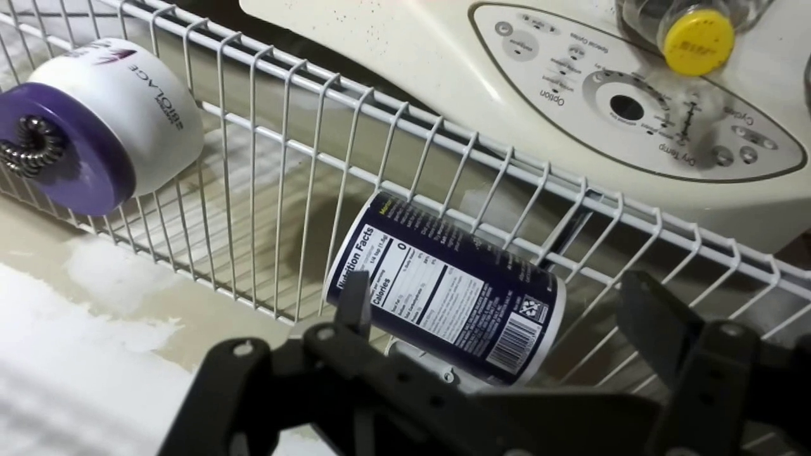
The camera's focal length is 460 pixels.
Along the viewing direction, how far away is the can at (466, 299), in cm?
The camera sees the can at (466, 299) at a depth of 27.3 centimetres.
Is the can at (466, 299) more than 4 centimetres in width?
yes
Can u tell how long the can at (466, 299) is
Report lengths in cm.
Tip to tip, the can at (466, 299) measures about 13.6 centimetres.
